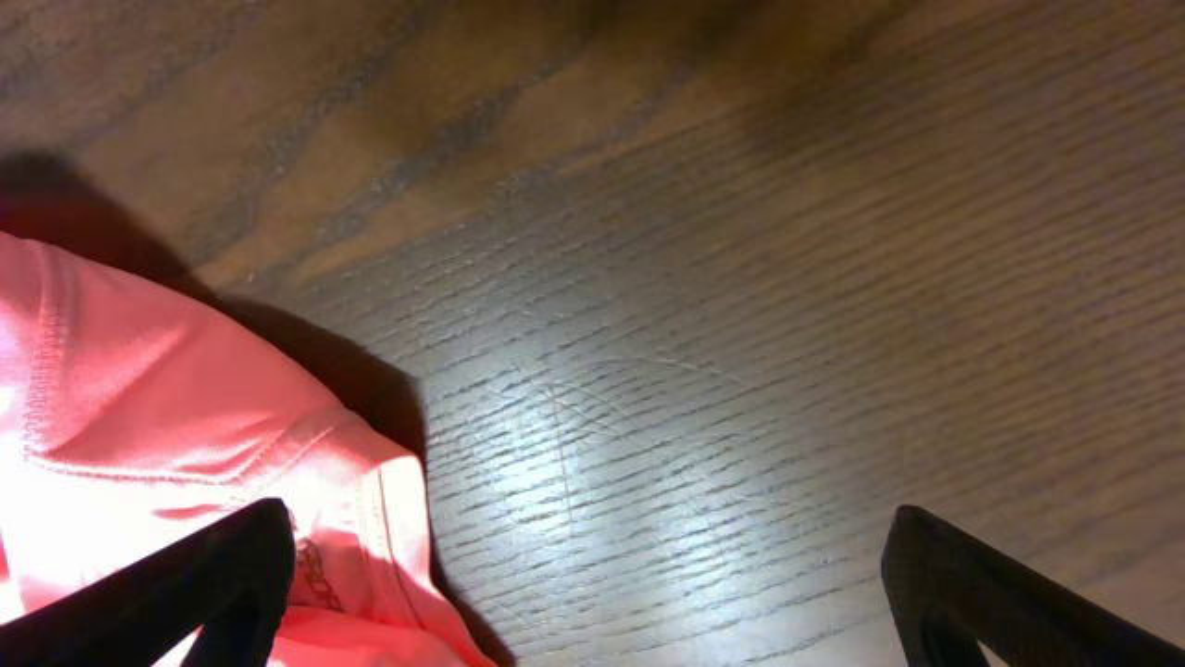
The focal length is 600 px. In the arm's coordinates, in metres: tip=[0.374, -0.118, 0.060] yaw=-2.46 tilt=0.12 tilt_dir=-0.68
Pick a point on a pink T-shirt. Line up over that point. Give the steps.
Pink T-shirt: pixel (171, 423)
Where the gripper would land: (594, 380)
Error right in the picture ≈ -0.098 m
Error up in the picture ≈ -0.002 m
Picture right, in the arm's axes = (cos(yaw), sin(yaw)) = (cos(-2.46), sin(-2.46)) = (-0.777, -0.630)
Picture up, in the arm's axes = (-sin(yaw), cos(yaw)) = (0.630, -0.777)
Move = error right * picture right + error up * picture up = -0.098 * (-0.777, -0.630) + (-0.002) * (0.630, -0.777) = (0.075, 0.063) m
New position = tip + move = (0.374, -0.118) + (0.075, 0.063) = (0.449, -0.055) m
Length of the move = sqrt(0.075^2 + 0.063^2) = 0.098 m
Lined up already (within 0.02 m)? 0.098 >= 0.02, so no
